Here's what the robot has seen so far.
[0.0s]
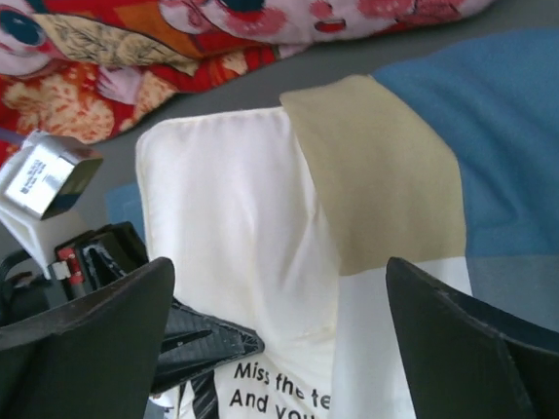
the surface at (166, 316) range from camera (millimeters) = 138
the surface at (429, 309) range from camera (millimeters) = 104
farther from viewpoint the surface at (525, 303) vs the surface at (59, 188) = surface at (525, 303)
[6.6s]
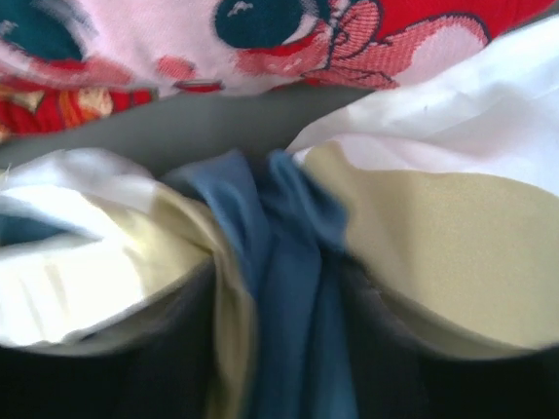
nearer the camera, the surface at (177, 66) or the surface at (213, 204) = surface at (213, 204)
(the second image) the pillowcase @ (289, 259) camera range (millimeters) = 157
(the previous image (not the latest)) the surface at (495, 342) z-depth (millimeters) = 72
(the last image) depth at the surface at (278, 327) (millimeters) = 145
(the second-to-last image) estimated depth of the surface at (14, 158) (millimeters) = 206
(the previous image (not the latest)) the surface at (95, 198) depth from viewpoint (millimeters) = 443
